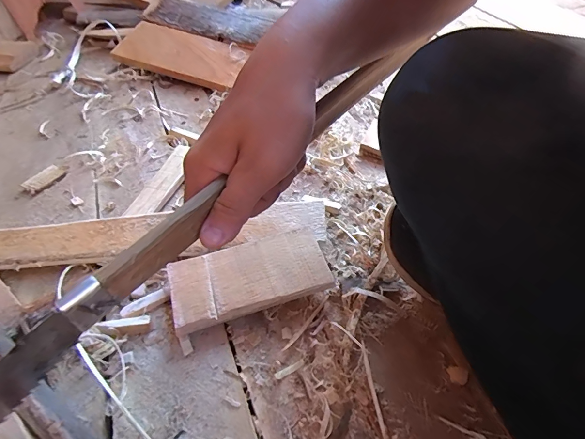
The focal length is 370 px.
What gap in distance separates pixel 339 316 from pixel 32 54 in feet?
2.266

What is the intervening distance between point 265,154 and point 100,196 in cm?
28.6

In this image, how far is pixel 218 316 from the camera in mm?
284

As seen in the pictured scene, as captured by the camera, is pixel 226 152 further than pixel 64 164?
No

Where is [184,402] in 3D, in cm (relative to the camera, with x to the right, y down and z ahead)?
(-7.5, 12.8, 25.7)

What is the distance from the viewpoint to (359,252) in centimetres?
34.7

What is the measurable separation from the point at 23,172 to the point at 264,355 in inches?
14.43

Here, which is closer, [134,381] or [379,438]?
[379,438]

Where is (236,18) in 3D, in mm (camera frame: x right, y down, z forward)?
(-92, -331, 605)

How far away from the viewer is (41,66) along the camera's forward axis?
0.607 metres

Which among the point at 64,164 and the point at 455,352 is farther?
the point at 64,164

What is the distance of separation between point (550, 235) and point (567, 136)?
2.21 inches

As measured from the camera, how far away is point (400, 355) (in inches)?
11.25

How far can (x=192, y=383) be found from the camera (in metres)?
0.266

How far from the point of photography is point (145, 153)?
1.481 ft

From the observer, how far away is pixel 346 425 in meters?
0.250

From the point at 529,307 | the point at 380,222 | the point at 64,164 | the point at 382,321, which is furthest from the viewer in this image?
the point at 64,164

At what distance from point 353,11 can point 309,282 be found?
19.5 cm

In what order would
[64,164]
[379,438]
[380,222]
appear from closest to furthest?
[379,438]
[380,222]
[64,164]

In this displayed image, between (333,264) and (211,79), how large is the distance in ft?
1.182

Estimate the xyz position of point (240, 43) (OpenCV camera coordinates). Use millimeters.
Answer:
(-83, -278, 581)

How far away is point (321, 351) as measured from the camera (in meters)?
0.287

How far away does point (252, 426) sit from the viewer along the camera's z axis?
0.811 feet
